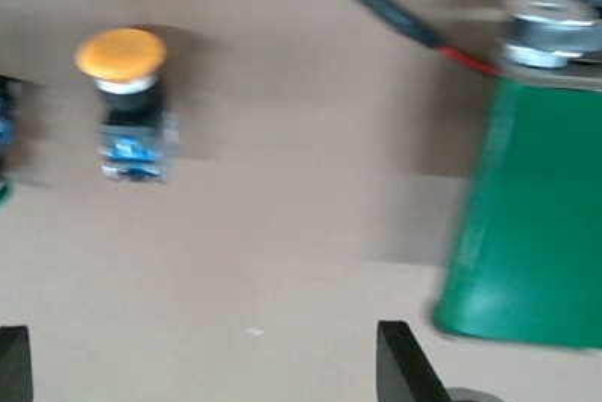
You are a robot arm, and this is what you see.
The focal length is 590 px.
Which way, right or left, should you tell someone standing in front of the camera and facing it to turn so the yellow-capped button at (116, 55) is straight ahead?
right
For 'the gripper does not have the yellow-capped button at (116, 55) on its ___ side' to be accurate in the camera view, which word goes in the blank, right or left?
right
